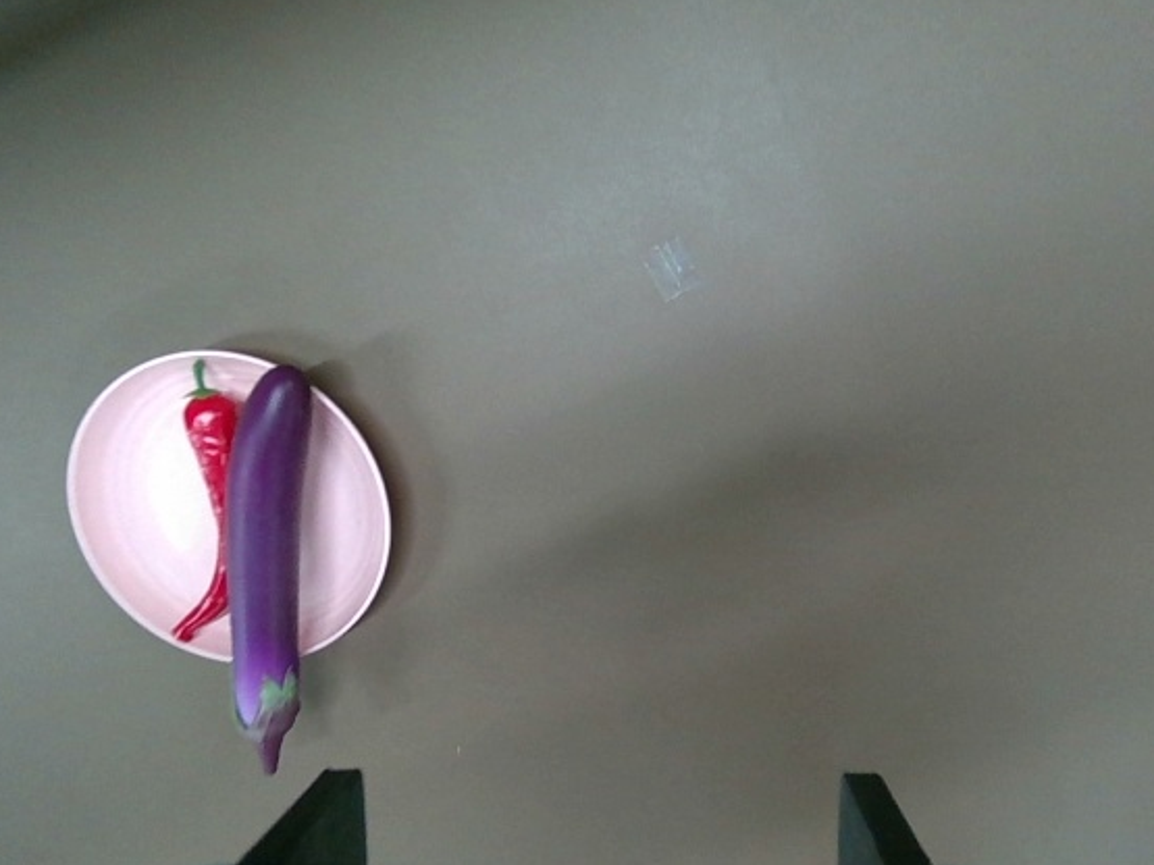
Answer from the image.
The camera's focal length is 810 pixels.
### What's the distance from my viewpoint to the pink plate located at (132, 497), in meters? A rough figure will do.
The pink plate located at (132, 497) sits about 0.50 meters away.

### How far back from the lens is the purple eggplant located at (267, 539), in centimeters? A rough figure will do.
That's 45 centimeters.

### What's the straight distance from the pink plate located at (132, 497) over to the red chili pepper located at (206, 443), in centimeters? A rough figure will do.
~8 centimeters

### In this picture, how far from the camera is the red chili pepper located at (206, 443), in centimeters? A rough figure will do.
Maybe 47 centimeters.

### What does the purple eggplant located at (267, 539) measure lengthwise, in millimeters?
Estimated 219 millimeters.

